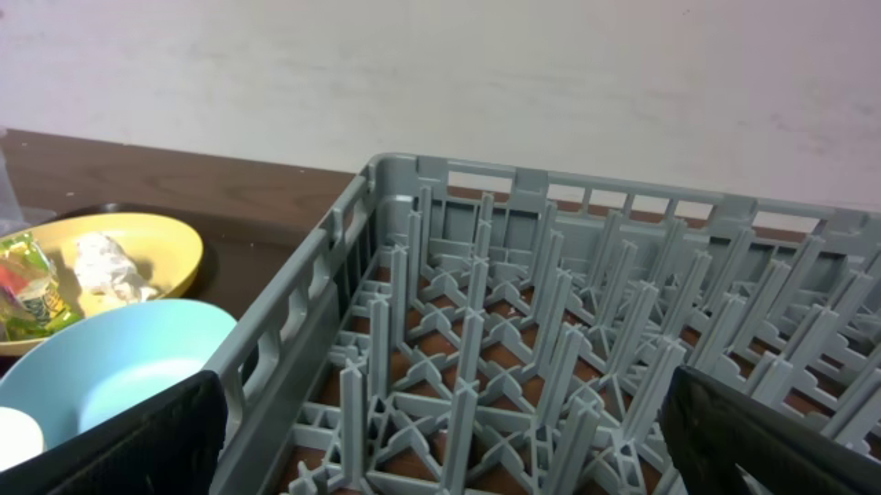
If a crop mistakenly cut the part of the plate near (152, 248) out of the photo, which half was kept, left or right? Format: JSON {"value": "right"}
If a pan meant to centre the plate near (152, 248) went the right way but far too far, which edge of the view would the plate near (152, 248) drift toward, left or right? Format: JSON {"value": "right"}
